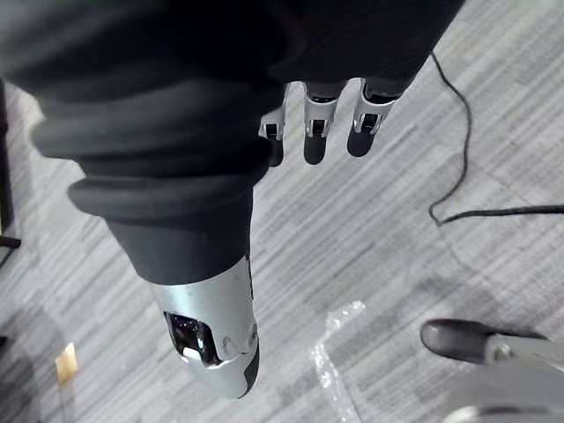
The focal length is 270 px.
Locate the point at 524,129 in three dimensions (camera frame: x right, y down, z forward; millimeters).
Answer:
(537, -197, 561)

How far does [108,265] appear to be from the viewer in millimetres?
1131

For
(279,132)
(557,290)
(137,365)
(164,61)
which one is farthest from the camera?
(137,365)

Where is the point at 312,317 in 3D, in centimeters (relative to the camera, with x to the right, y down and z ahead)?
(9.5, 24.2, 66.9)

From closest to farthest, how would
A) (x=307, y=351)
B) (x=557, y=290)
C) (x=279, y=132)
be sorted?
(x=279, y=132) < (x=557, y=290) < (x=307, y=351)

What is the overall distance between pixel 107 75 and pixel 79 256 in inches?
60.37

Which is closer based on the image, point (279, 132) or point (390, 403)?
point (279, 132)

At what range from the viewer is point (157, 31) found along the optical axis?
3.6 cm

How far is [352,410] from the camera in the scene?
58.6 cm

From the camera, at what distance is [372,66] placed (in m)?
0.07

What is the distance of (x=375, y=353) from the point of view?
0.59 m

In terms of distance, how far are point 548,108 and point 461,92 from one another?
173mm

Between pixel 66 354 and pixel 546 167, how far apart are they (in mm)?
1668

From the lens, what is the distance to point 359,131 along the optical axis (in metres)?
0.17

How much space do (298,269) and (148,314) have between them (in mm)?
597

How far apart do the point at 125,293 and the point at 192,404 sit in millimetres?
497

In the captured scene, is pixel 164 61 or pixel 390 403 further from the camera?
pixel 390 403

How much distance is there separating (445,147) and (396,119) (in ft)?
0.47

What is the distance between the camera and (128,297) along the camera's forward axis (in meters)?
1.02

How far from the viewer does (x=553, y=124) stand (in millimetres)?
539

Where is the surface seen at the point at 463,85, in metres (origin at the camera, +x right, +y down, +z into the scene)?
(0.450, -0.324, 0.629)

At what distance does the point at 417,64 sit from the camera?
0.242ft

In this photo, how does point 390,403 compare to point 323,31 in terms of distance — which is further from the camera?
point 390,403
